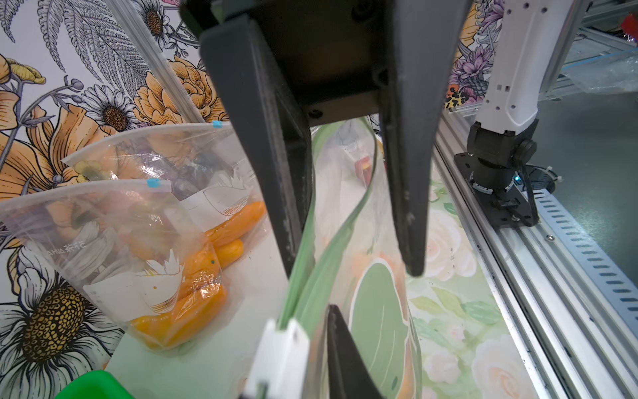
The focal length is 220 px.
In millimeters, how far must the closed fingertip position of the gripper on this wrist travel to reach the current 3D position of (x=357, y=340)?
57

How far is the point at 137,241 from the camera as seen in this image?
0.320 metres

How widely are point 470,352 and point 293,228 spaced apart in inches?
14.59

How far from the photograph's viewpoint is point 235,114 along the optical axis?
69mm

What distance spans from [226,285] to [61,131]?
0.425 metres

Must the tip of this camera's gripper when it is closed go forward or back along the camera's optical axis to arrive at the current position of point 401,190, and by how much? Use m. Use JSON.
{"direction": "back", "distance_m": 0.026}

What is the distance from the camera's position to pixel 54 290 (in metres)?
0.392

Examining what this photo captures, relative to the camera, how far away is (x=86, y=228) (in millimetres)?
309

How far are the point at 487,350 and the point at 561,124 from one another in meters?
0.532

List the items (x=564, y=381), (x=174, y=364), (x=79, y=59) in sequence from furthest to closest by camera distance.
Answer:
1. (x=79, y=59)
2. (x=174, y=364)
3. (x=564, y=381)

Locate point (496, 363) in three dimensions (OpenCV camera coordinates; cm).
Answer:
(23.8, 20.7, 28.9)

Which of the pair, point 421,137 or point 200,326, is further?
point 200,326

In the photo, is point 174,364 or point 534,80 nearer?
point 534,80

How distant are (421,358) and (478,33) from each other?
693 mm

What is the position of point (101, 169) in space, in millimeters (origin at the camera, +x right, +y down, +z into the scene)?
(-339, -36, 360)

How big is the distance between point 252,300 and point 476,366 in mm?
369

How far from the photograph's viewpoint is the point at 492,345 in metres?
0.302

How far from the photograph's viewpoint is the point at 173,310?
36.0cm

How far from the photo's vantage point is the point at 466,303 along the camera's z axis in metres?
0.342

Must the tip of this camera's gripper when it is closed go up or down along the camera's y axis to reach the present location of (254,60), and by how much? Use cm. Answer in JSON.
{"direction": "up", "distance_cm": 8.7}

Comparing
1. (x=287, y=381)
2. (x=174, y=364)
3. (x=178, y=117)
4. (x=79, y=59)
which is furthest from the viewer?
(x=178, y=117)

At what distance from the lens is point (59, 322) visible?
391 mm

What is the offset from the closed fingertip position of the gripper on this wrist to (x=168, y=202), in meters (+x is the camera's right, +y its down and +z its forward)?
(-0.196, -0.038, 0.211)

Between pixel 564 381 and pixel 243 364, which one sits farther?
pixel 243 364

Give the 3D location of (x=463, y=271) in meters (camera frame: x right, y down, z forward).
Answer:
(0.253, 0.123, 0.374)

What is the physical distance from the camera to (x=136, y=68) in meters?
0.601

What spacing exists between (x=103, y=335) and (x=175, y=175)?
0.351 meters
